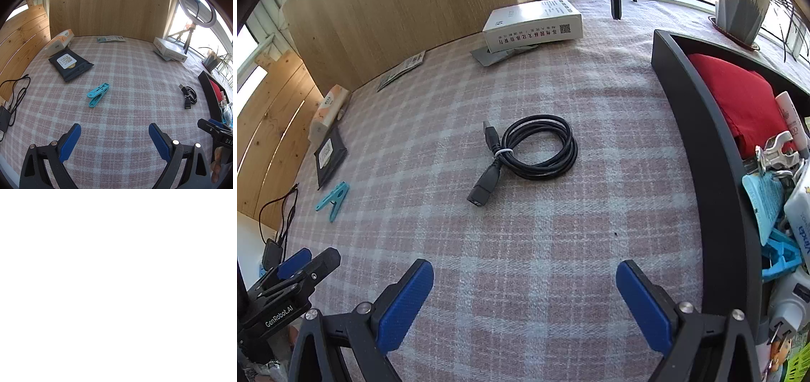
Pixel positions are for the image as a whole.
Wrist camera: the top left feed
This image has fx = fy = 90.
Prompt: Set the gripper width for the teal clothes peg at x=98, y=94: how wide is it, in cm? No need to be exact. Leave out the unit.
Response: 2

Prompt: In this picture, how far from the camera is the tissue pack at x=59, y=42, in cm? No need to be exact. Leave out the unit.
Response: 20

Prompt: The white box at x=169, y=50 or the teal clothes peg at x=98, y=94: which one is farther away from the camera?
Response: white box

